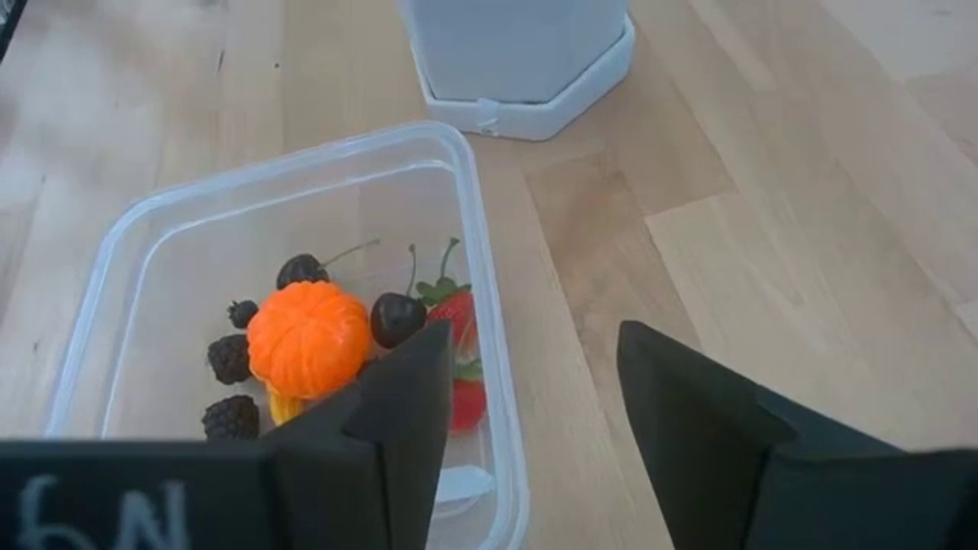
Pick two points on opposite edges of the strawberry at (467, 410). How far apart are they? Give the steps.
True size: about 2.0 cm
Edges: (466, 430), (470, 380)
Apparent size = sqrt((470 - 466)^2 + (430 - 380)^2) = 50 px
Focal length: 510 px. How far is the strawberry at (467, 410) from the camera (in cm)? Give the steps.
Depth = focal length * true size / apparent size = 510 * 2.0 / 50 = 20.4 cm
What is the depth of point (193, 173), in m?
0.324
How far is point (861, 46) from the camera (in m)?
0.256
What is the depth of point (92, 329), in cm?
19.6
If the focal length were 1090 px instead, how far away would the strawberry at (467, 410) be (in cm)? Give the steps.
Depth = focal length * true size / apparent size = 1090 * 2.0 / 50 = 43.6 cm
